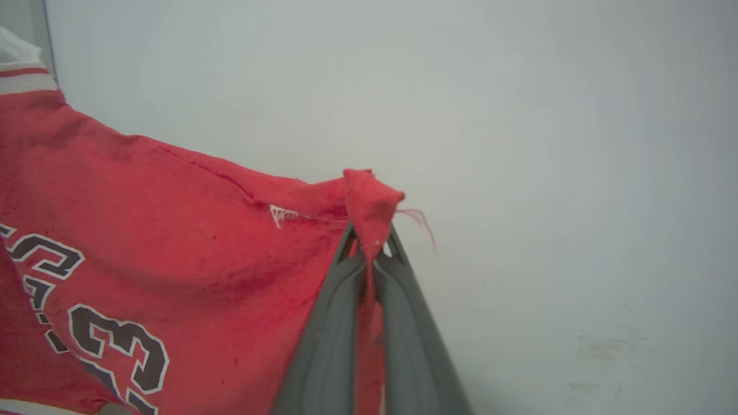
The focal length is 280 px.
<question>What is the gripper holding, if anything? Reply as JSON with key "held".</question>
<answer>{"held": "red fabric"}</answer>
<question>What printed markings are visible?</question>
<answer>There are dark characters with white and dark outlines, including what looks like a 3, printed on red fabric.</answer>
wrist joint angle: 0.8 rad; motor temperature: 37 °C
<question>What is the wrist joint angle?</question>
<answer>The wrist joint angle is 0.8 rad.</answer>
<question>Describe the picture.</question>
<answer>A dark gripper pinches a piece of red fabric with dark, white-outlined lettering in front of a pale, plain wall.</answer>
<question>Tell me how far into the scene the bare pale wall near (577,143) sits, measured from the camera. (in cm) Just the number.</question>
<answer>37.5</answer>
